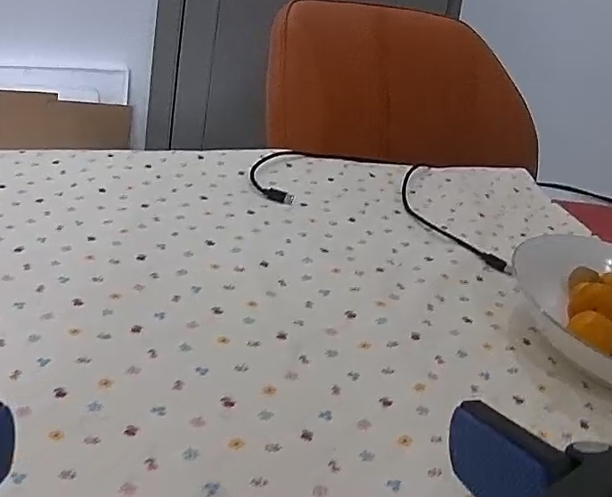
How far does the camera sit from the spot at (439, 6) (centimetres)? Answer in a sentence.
The depth of the spot at (439, 6) is 190.1 centimetres.
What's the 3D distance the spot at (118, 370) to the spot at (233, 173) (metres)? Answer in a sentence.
The straight-line distance between the spot at (118, 370) and the spot at (233, 173) is 0.315 metres.
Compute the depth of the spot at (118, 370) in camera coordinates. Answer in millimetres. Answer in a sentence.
The estimated depth of the spot at (118, 370) from the camera is 354 millimetres.
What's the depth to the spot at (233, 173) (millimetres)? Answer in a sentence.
Looking through the camera, the spot at (233, 173) is about 634 millimetres away.
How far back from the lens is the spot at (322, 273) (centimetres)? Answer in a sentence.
From where the picture was taken, the spot at (322, 273) is about 49.0 centimetres away.
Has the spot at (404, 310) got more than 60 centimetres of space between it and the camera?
No
